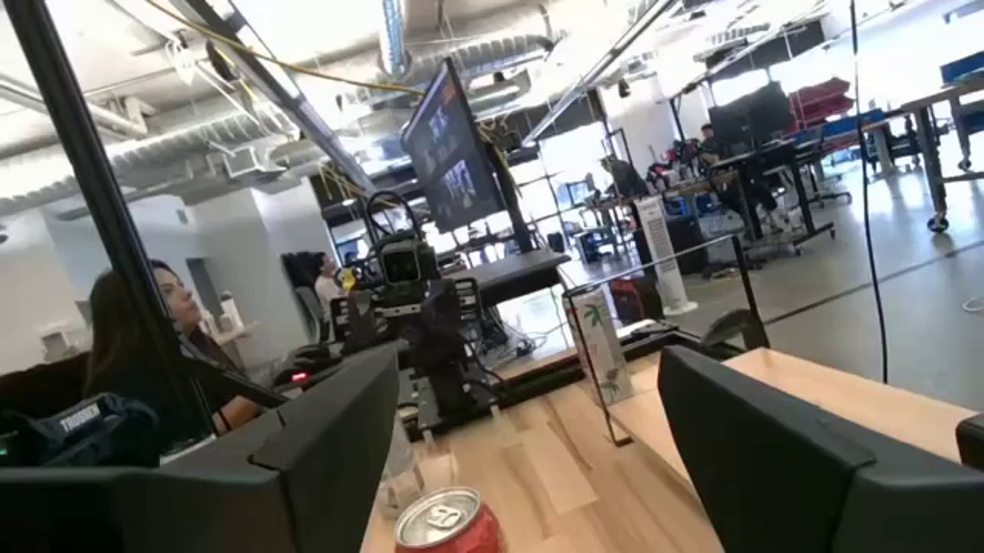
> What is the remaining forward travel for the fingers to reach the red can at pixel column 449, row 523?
roughly 4.8 in
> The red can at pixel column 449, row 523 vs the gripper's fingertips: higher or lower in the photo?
lower
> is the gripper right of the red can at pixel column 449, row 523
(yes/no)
yes
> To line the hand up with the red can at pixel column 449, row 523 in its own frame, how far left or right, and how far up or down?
1.3 in left and 6.9 in down
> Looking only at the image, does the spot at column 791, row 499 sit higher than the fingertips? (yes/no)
no
